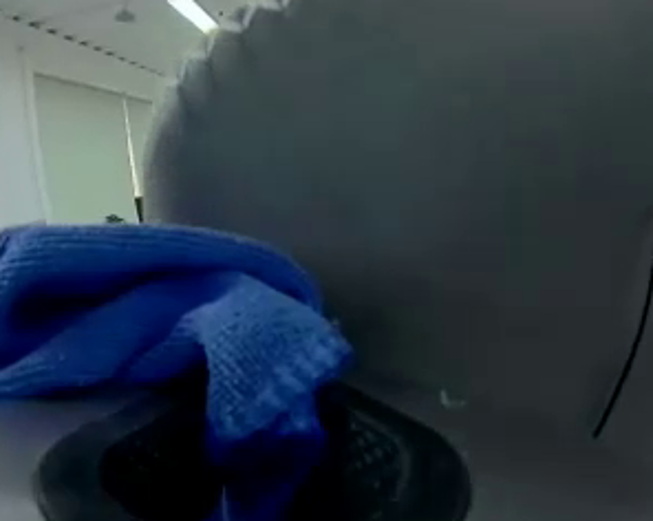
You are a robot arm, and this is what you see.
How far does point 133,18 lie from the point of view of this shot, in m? 1.86 m
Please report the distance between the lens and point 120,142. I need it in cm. 352 cm
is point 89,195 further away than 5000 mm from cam Nope
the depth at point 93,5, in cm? 191 cm
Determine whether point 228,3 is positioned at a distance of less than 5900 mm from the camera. Yep
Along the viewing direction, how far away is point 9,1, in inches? 54 in
